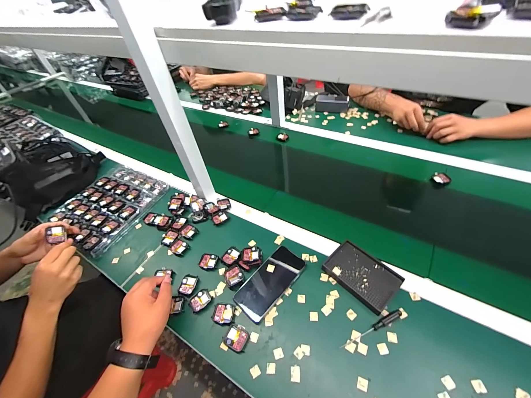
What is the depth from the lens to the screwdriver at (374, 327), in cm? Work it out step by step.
Edges: (340, 347), (401, 311)
Physical size across the line of sight ~ 13.0 cm
Size in pixels = sqrt((401 - 340)**2 + (347 - 311)**2) = 71 px
Focal length ~ 230 px
Depth = focal length * physical size / size in pixels = 230 * 13.0 / 71 = 42.1 cm
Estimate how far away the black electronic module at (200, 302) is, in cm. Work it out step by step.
Edges: (191, 308), (209, 292)
Physical size across the line of sight ~ 5.2 cm
Size in pixels = sqrt((209 - 191)**2 + (308 - 292)**2) = 24 px
Depth = focal length * physical size / size in pixels = 230 * 5.2 / 24 = 49.8 cm
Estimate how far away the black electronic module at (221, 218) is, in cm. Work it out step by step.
Edges: (213, 222), (227, 214)
Physical size across the line of sight ~ 4.5 cm
Size in pixels = sqrt((227 - 213)**2 + (222 - 214)**2) = 16 px
Depth = focal length * physical size / size in pixels = 230 * 4.5 / 16 = 64.7 cm
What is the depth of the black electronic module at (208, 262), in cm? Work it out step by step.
Edges: (199, 262), (217, 262)
Physical size across the line of sight ~ 4.4 cm
Size in pixels = 217 - 199 = 18 px
Depth = focal length * physical size / size in pixels = 230 * 4.4 / 18 = 56.2 cm
